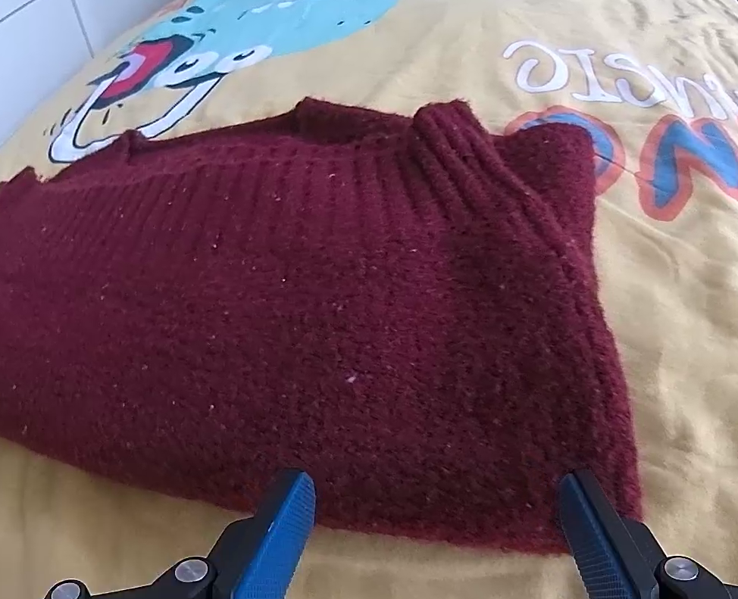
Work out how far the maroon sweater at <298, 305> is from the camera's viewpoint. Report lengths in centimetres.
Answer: 18.7 centimetres
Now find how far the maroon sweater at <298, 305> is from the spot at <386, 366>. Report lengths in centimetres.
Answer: 4.7 centimetres
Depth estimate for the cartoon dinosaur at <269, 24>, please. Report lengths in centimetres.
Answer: 55.7 centimetres
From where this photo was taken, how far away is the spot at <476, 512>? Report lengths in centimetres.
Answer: 13.2 centimetres
